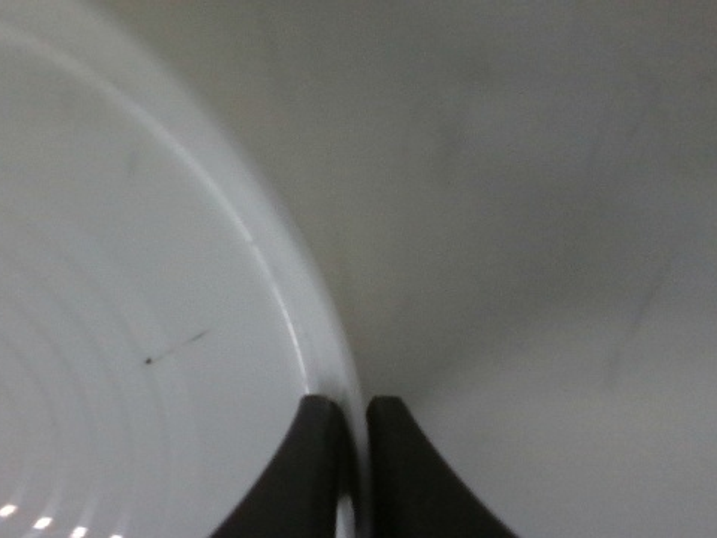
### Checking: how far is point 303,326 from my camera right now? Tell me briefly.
About 13.4 cm from the camera.

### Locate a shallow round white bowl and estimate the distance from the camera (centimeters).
30,329, 13.1 cm

